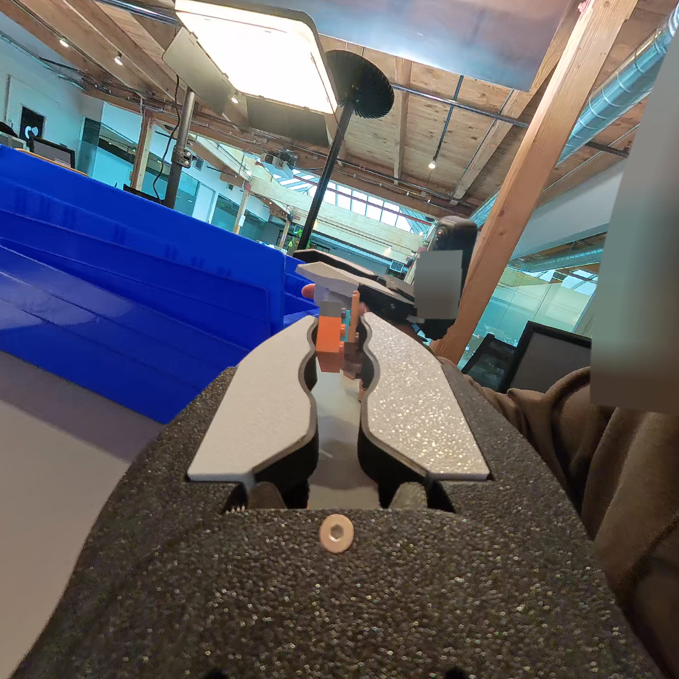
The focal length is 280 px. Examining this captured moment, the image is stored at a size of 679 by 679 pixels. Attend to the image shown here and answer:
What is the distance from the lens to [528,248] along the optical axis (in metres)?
4.328

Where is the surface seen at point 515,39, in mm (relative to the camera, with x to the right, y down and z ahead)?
(986, -1680, 1597)

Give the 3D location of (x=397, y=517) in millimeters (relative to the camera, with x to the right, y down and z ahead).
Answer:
(11, 32, 52)

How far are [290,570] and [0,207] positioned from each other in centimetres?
36.4

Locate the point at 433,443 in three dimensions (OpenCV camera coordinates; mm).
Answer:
(23, 25, 70)

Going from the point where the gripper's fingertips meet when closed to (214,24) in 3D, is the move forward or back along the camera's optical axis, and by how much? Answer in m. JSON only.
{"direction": "forward", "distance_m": 0.370}

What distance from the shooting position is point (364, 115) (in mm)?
1553

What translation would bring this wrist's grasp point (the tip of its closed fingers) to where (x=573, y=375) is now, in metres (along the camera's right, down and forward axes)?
(0.297, 0.054, 0.217)

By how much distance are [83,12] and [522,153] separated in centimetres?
630.4

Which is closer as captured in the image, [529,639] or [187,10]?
[529,639]

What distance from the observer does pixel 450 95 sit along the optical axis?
3365 mm

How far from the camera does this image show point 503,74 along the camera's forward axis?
1.631 meters

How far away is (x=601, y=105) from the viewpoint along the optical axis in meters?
1.854

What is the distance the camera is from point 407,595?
0.140ft

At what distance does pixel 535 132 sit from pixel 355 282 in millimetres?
1907

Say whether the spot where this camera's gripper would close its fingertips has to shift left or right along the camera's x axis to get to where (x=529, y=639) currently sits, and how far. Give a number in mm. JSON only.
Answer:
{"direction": "right", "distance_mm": 27}

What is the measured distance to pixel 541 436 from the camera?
1.147 feet

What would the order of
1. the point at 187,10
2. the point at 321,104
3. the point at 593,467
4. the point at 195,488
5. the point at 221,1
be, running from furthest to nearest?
1. the point at 321,104
2. the point at 187,10
3. the point at 221,1
4. the point at 593,467
5. the point at 195,488

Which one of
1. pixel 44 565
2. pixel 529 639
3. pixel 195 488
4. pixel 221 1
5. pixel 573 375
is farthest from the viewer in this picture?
pixel 221 1

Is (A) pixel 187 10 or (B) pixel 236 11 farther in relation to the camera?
(A) pixel 187 10

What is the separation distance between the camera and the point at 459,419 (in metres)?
0.076

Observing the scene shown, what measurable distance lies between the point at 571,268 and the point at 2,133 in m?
6.290

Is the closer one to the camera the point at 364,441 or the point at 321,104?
the point at 364,441

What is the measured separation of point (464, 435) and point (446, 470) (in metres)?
0.012

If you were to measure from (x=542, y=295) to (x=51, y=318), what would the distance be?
15.170 ft

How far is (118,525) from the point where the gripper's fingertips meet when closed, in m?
0.109

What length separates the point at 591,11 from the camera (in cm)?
137.6
